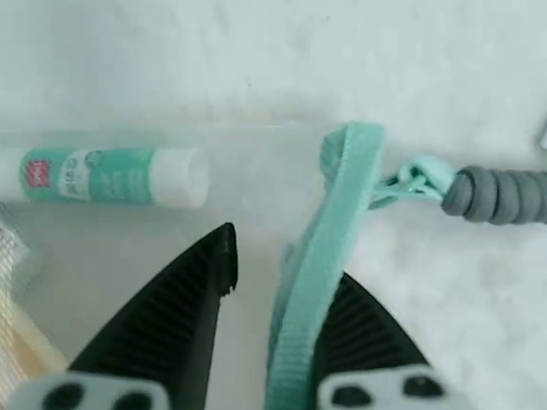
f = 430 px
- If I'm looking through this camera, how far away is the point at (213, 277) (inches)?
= 4.8
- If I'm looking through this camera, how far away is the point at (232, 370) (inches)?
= 6.9
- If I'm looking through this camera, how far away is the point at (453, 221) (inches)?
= 6.0
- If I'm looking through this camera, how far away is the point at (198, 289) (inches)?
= 4.4
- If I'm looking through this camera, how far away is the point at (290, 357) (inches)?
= 4.0
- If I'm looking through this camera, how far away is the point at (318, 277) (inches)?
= 4.3
